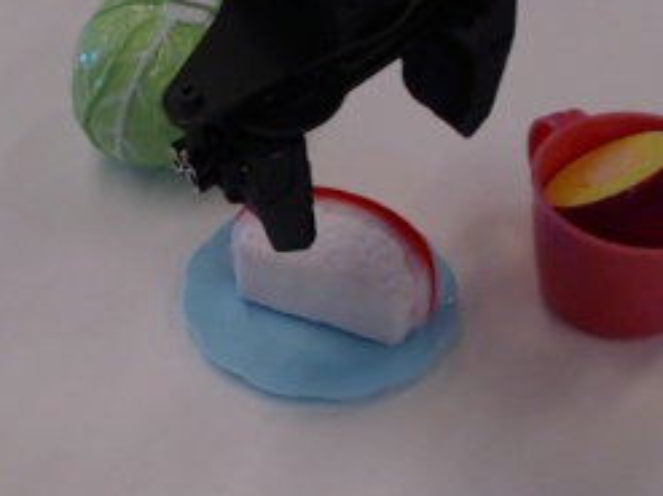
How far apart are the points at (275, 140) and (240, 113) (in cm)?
1.0
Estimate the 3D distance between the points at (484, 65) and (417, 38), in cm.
2.1
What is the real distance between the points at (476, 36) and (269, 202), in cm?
6.3
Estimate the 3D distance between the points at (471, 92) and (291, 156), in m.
0.062
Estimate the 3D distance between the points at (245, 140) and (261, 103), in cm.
1.4
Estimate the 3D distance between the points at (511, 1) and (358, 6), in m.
0.052
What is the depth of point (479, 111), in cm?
41.5
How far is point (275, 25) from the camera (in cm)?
36.3
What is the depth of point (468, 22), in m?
0.384
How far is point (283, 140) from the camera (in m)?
0.367
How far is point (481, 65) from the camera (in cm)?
39.6
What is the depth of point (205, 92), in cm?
35.7
